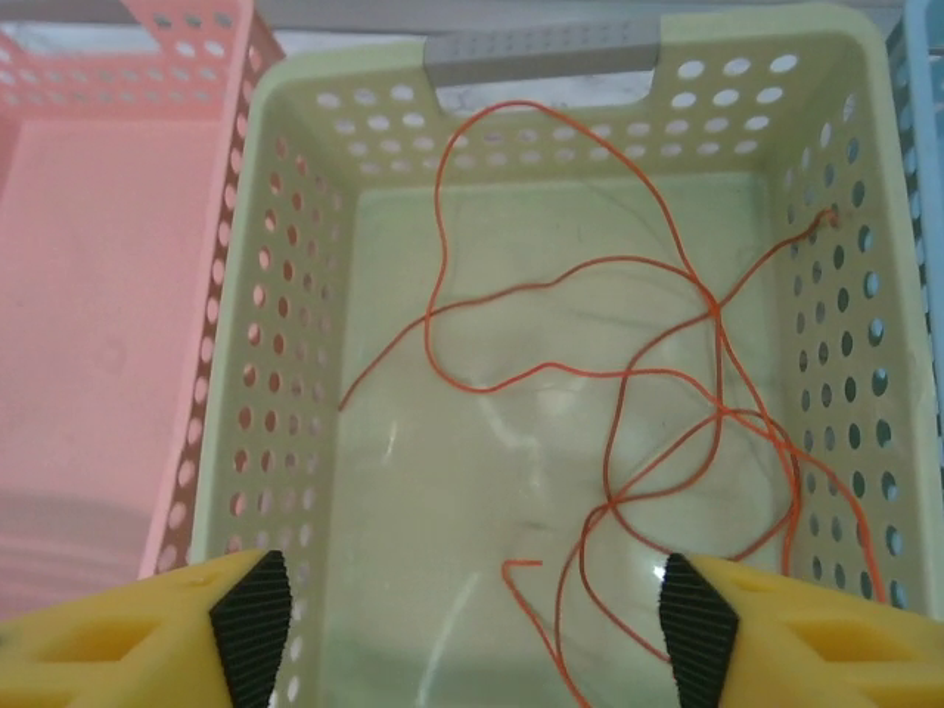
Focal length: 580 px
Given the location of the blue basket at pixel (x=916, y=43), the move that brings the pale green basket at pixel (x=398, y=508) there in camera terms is 0.16 m to the right, 0.16 m up and 0.08 m back.
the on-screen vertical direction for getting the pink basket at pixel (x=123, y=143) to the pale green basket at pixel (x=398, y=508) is down
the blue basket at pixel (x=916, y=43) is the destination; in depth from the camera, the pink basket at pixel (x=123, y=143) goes closer
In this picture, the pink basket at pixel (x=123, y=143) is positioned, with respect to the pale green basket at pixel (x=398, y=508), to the left.
